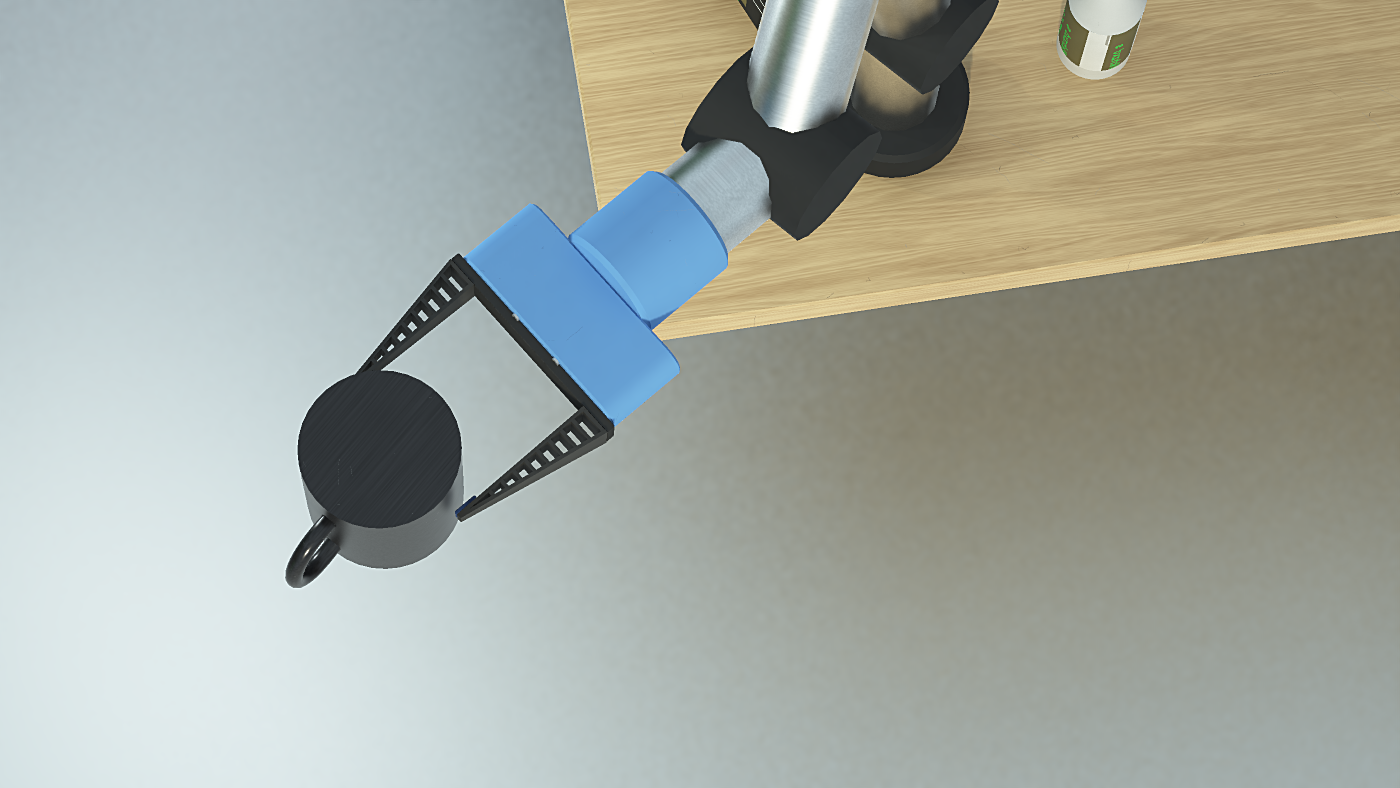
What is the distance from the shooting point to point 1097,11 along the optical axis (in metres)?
2.438

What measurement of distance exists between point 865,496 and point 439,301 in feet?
3.707

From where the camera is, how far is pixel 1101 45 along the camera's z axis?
247.4cm

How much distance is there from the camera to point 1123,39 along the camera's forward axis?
2.471 meters

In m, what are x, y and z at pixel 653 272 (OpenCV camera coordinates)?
(-0.026, -0.068, 2.071)

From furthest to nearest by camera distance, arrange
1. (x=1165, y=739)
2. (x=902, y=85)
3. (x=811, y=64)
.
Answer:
(x=1165, y=739) → (x=902, y=85) → (x=811, y=64)

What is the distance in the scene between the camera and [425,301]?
2.083 metres

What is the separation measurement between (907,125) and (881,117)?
0.022 metres

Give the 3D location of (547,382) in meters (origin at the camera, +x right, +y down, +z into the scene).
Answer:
(-0.131, -0.010, 3.200)

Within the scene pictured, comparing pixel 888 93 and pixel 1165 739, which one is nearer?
pixel 888 93

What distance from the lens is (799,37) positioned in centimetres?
205.5

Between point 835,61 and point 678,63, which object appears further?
point 678,63

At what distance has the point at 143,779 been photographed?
10.134ft

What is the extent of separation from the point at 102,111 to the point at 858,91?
1.034 m

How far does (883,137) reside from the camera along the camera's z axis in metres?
2.476

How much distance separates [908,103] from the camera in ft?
7.982

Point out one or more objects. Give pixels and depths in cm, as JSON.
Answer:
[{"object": "mug", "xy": [377, 474], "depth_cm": 201.5}]

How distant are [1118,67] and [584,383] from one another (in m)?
0.610
